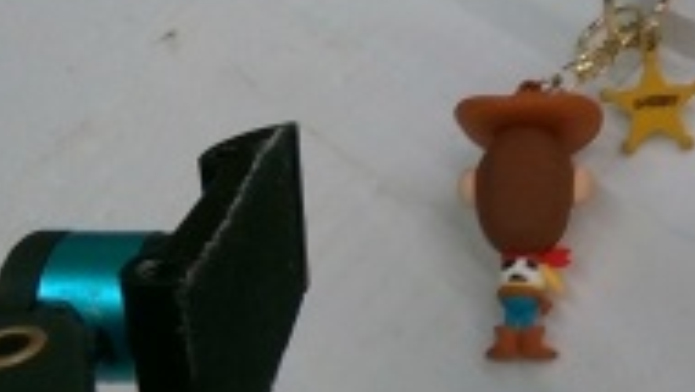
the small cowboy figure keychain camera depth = 20 centimetres
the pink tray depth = not in frame
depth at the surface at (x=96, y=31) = 35 centimetres
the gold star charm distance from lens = 22 centimetres
